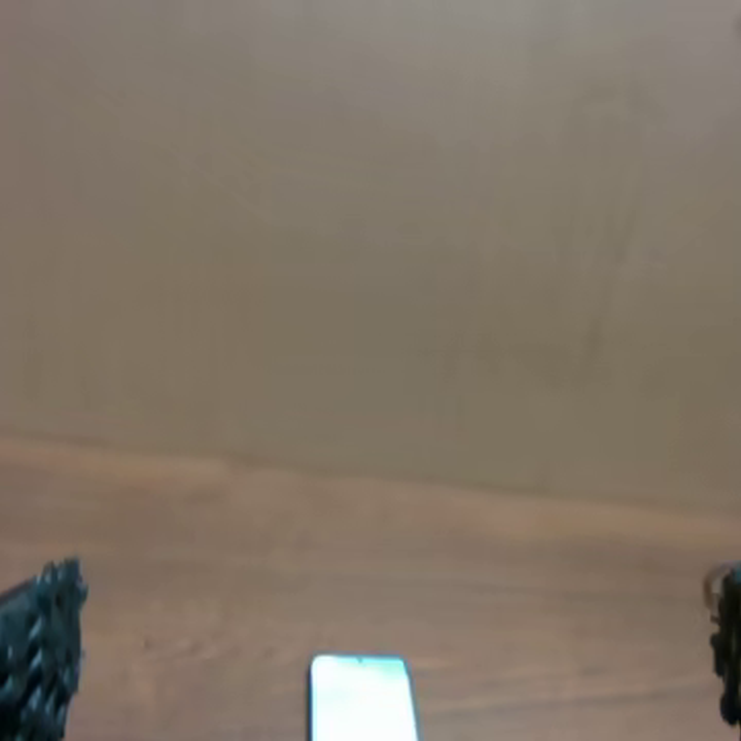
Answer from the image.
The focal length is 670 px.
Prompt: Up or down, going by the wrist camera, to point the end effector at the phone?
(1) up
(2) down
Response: (2) down

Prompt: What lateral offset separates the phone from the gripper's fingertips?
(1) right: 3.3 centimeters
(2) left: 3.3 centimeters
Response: (2) left: 3.3 centimeters

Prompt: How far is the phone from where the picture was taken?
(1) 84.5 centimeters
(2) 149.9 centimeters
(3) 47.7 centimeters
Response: (3) 47.7 centimeters

